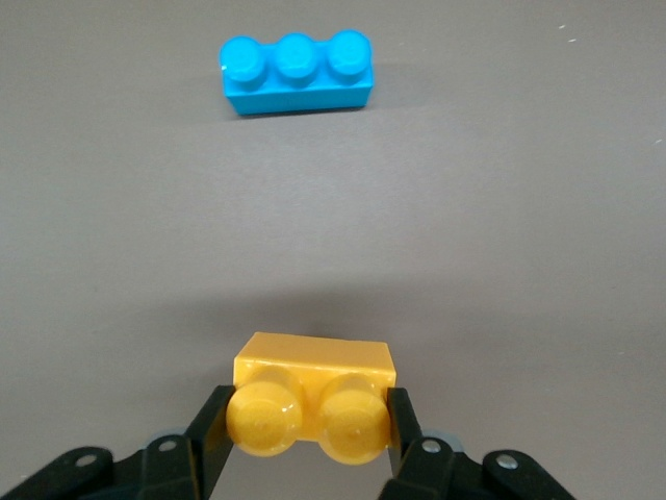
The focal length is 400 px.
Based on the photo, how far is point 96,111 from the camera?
27.8 cm

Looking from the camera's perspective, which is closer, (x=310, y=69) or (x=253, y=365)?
(x=253, y=365)

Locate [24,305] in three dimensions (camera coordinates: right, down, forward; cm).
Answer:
(-22.0, 3.6, 28.1)

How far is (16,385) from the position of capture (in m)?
0.284

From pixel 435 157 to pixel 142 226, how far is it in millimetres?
217

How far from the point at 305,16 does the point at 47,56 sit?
0.591 feet

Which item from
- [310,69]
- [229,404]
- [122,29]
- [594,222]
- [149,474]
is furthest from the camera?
[594,222]

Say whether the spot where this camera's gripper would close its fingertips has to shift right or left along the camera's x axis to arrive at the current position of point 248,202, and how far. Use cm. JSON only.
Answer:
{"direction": "left", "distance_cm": 5.3}

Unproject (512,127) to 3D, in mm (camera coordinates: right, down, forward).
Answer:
(131, -94, 298)

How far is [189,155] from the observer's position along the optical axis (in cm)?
28.4

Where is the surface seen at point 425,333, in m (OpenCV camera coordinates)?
(0.066, 0.059, 0.301)

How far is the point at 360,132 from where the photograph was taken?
0.291m

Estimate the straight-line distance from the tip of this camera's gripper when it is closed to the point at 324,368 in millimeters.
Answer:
24

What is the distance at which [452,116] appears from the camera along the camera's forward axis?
29.5 cm

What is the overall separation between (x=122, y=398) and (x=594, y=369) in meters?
0.356

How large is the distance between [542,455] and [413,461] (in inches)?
10.56

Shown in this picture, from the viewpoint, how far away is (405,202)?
296 millimetres

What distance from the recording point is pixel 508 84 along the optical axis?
0.296 metres

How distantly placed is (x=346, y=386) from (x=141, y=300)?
7.99 inches

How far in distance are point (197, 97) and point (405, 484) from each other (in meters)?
0.275

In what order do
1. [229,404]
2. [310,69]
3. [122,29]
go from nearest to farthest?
[229,404]
[310,69]
[122,29]

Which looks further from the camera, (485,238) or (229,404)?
(485,238)

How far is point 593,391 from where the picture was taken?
12.25 inches

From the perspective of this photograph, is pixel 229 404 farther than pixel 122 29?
No

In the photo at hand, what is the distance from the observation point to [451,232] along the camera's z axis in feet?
0.980

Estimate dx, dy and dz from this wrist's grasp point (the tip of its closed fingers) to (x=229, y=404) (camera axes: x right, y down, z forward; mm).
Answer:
(-27, -10, -24)

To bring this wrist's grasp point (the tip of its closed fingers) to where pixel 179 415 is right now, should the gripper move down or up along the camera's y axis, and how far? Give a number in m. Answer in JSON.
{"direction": "down", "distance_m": 0.055}
